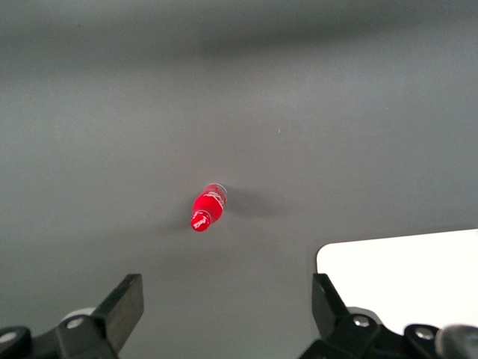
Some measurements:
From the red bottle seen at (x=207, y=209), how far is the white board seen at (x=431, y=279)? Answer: 52.7cm.
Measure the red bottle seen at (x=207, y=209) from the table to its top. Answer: 18.7cm.
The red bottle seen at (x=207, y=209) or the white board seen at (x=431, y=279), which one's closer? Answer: The red bottle.
